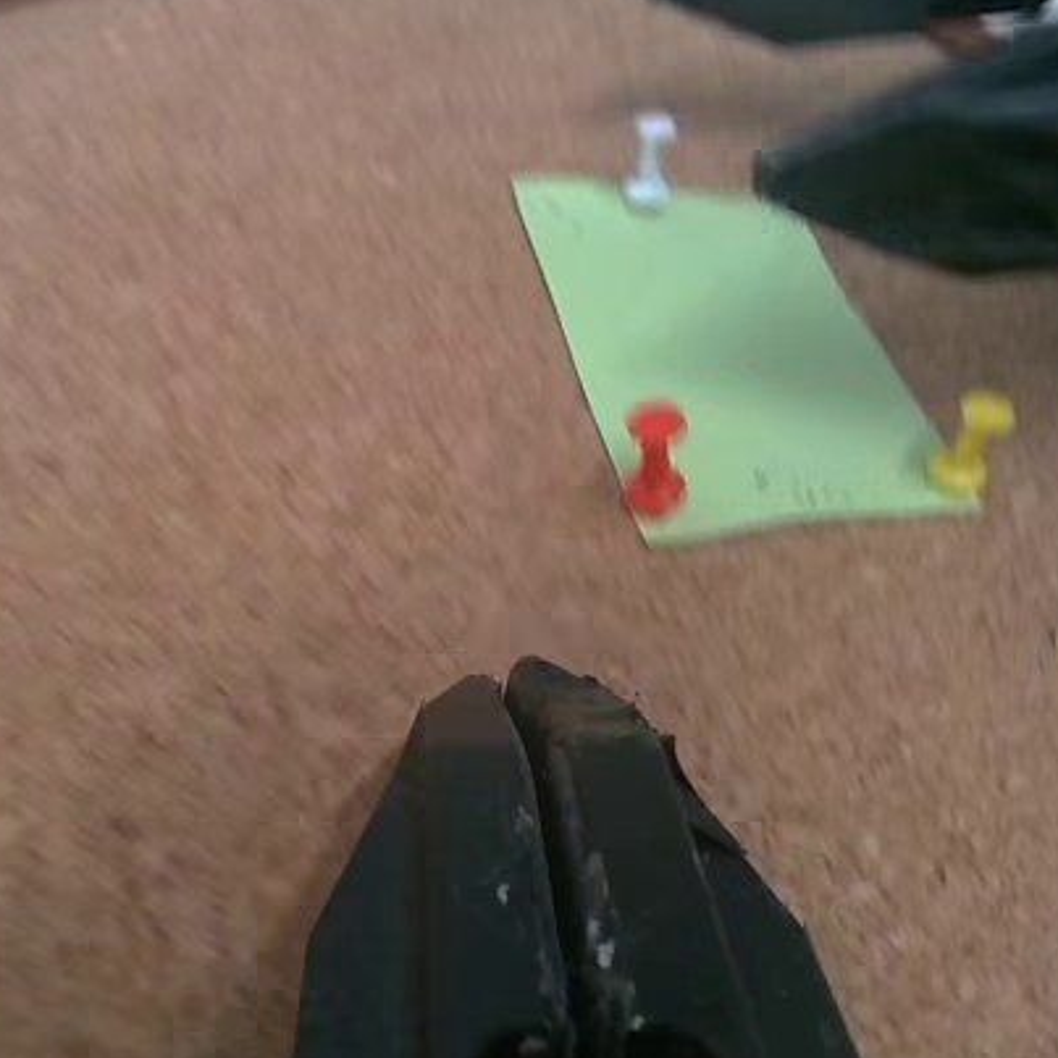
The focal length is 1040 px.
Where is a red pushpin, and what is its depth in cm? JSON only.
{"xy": [652, 455], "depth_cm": 12.3}
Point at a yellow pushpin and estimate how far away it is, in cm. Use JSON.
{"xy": [970, 444], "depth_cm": 13.9}
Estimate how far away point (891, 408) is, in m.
0.153
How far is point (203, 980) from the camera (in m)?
0.088
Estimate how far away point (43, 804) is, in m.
0.095
